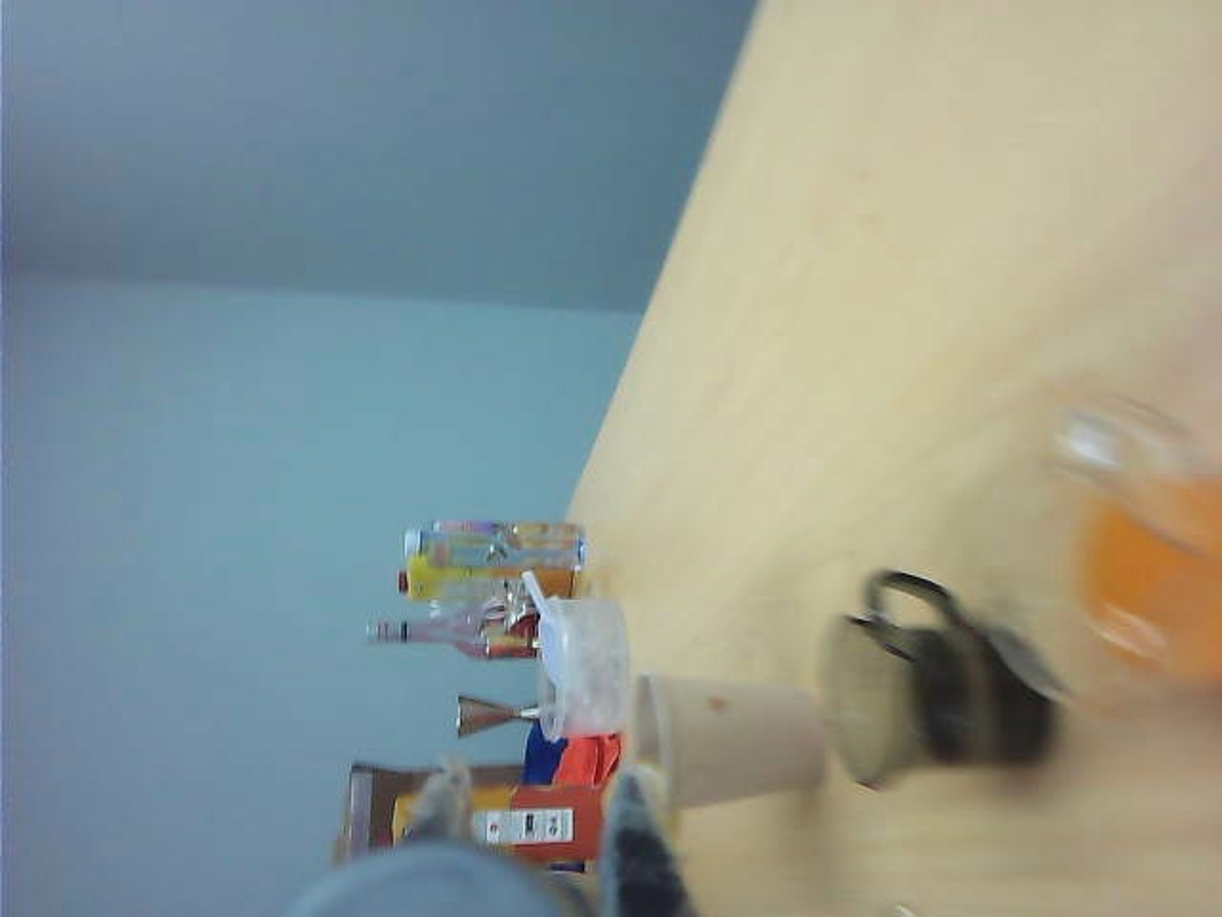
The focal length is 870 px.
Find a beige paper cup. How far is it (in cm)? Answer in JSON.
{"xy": [728, 740], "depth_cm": 45.2}
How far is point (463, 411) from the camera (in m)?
2.353
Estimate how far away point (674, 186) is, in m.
2.175
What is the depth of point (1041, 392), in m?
0.311
